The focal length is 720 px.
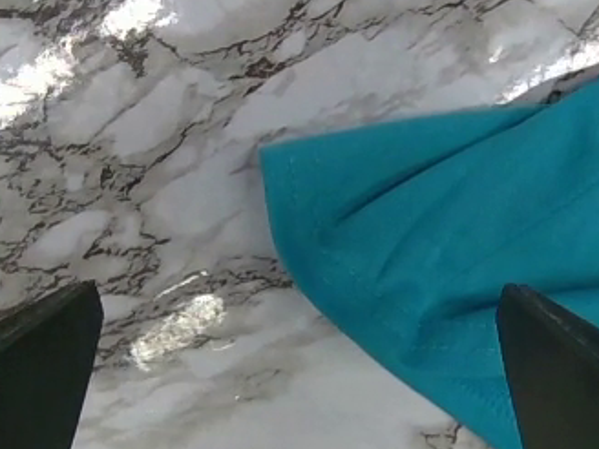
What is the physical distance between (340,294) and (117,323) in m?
0.064

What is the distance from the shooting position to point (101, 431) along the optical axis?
0.216 metres

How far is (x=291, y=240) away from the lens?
198 millimetres

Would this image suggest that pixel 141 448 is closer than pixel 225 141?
No

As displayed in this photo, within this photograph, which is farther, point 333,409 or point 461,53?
point 333,409

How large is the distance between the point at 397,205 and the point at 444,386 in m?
0.059

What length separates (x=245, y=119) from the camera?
0.629 feet

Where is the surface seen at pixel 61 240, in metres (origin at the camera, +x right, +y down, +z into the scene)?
(-0.065, 0.004, 0.197)

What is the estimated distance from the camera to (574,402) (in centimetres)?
10.6

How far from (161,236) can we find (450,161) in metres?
0.082

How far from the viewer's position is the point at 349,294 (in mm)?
202

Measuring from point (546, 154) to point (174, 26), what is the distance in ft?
0.342

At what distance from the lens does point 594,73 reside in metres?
0.198

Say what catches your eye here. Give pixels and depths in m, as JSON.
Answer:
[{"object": "t-shirt", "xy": [598, 223], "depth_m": 0.197}]

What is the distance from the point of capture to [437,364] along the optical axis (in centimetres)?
20.3

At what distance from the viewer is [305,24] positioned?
18.6cm

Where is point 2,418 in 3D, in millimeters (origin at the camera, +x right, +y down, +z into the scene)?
(-44, 29, 109)

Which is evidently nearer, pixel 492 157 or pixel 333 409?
pixel 492 157
